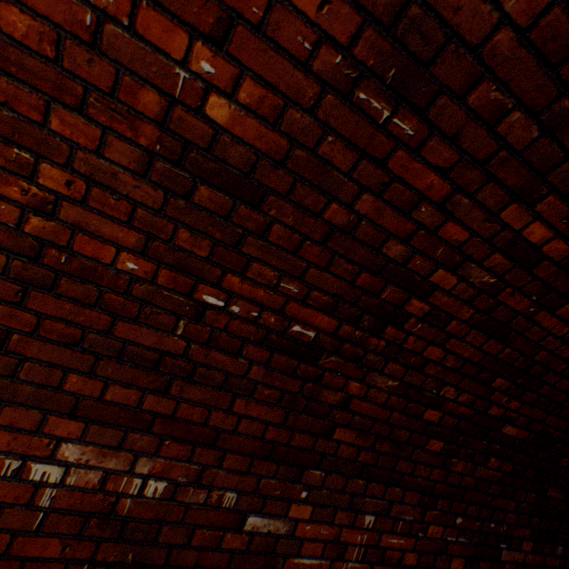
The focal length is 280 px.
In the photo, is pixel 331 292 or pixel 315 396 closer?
pixel 331 292

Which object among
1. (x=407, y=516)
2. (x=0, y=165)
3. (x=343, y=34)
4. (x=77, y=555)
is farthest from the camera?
(x=407, y=516)

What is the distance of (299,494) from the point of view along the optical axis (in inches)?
61.7

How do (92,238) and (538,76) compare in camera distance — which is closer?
(538,76)

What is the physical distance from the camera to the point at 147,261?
1132 millimetres

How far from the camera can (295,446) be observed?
1543 mm

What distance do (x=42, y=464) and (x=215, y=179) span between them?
4.39 ft

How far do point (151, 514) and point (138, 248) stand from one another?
121 centimetres

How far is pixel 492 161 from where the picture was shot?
3.37ft

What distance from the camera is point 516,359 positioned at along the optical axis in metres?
1.72

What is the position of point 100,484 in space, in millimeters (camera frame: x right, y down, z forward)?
(-797, 866, 1229)

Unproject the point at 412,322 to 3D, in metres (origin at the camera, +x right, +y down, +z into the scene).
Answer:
(0.67, 0.20, 1.48)

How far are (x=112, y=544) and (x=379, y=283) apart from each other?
1.66 meters

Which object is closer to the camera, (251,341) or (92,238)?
(92,238)

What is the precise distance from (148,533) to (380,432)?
129cm

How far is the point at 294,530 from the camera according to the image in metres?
1.56

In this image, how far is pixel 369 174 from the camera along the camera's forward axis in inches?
41.7

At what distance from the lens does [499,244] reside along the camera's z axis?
126 centimetres

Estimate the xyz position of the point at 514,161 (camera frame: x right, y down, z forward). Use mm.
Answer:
(827, -443, 1023)

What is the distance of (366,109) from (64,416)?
1.64 m

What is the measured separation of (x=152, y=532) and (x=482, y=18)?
2241 millimetres

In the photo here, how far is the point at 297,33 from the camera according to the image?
806mm

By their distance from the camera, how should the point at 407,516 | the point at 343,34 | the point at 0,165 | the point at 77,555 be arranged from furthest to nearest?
the point at 407,516
the point at 77,555
the point at 0,165
the point at 343,34
